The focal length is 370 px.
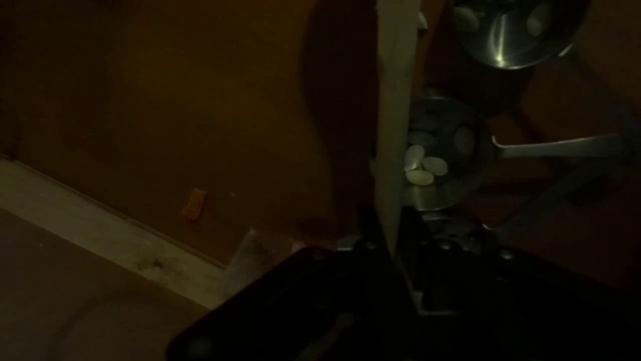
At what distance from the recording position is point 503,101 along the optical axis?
0.726 ft

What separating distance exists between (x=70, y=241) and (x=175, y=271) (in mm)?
73

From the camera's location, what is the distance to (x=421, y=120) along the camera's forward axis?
0.729 ft

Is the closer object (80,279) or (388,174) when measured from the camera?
(388,174)

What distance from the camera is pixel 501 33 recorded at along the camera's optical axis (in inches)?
7.60

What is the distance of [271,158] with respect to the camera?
261 mm

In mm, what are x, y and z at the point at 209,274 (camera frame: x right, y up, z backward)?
(-92, -73, -297)

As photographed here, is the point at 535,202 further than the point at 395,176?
Yes

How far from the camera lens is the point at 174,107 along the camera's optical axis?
0.832 ft

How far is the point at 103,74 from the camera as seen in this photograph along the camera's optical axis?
0.249m

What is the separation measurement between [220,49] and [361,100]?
0.095 m

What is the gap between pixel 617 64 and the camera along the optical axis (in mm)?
205

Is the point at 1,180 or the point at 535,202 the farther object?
the point at 1,180

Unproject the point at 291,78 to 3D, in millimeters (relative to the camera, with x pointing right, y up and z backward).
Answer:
(-20, 66, -233)

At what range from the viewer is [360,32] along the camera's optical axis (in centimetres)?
21.5

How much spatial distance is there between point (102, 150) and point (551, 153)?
30.3cm
